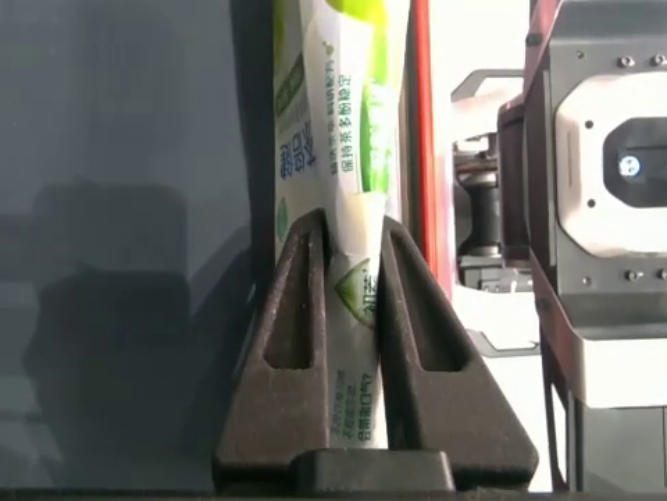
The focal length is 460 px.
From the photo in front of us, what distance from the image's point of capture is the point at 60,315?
0.146m

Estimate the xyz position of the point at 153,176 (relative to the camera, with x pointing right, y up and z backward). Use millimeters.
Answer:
(-62, 25, -152)

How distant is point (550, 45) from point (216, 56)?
31.4 centimetres

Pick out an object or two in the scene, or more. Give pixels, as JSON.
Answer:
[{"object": "box", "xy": [336, 113]}]

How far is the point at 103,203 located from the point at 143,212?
0.014 metres

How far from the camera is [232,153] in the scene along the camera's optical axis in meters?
0.158

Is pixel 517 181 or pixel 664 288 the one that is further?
pixel 517 181

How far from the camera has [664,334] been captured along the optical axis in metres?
0.353

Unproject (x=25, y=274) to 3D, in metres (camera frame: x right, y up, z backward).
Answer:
(-0.103, -0.008, -0.145)

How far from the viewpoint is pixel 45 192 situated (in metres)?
0.146

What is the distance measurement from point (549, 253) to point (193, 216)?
314 millimetres

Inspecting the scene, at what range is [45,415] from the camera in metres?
0.145

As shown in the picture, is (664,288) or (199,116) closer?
(199,116)

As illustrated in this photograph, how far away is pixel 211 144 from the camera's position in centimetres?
15.6

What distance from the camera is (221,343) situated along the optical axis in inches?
6.16

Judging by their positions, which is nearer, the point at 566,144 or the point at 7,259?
the point at 7,259

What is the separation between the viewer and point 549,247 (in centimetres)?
37.5

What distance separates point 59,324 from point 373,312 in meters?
0.112
